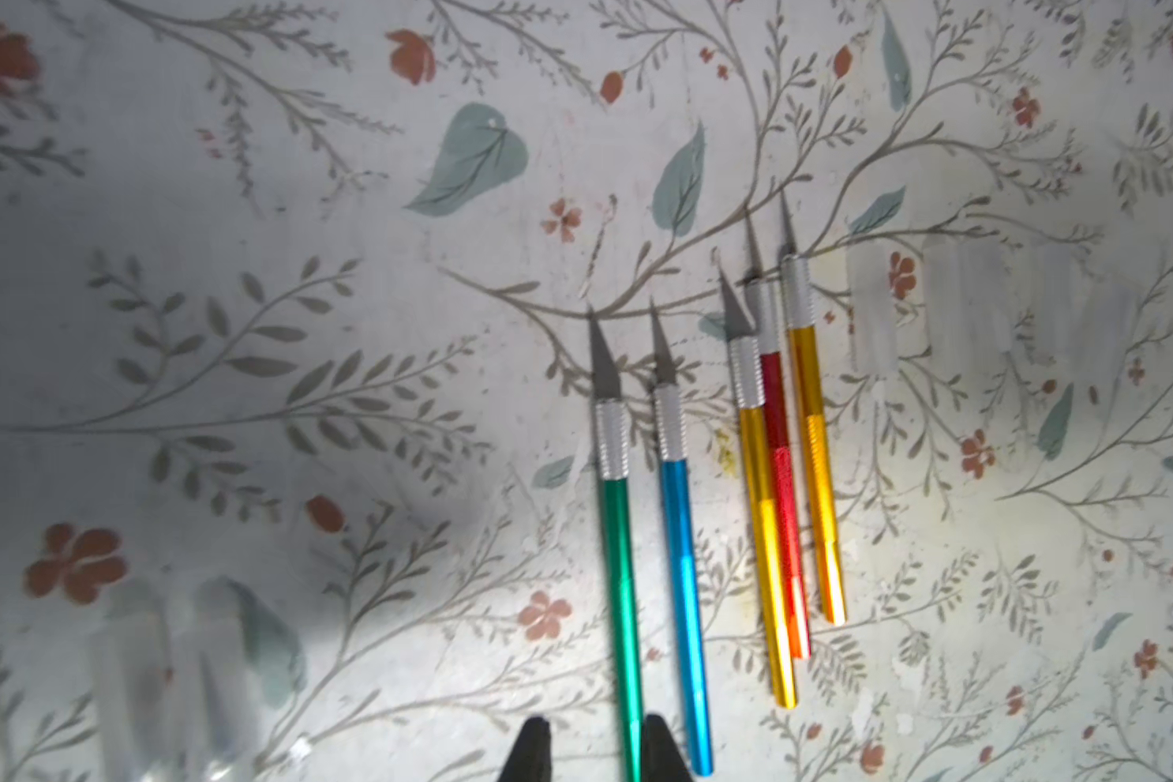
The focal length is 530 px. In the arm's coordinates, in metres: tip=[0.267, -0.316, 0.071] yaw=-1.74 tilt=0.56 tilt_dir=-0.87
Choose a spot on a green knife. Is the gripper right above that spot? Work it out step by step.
Green knife: at (619, 593)
Where the gripper would land: (517, 634)
Offset right in the image ≈ 0.027 m
Offset up in the image ≈ 0.009 m
Image right, in the arm's axes = (cos(yaw), sin(yaw)) = (cos(-1.74), sin(-1.74)) = (-0.168, -0.986)
Image up, in the arm's axes = (-sin(yaw), cos(yaw)) = (0.986, -0.168)
Move = offset right × image right + offset up × image up = 0.027 × (-0.168, -0.986) + 0.009 × (0.986, -0.168) = (0.004, -0.028) m
Goal = tip + move = (0.267, -0.316) + (0.004, -0.028) = (0.271, -0.344) m
Distance to move = √(0.004² + (-0.028)²) = 0.028 m
Lined up (within 0.02 m)? 0.028 ≥ 0.02, so no
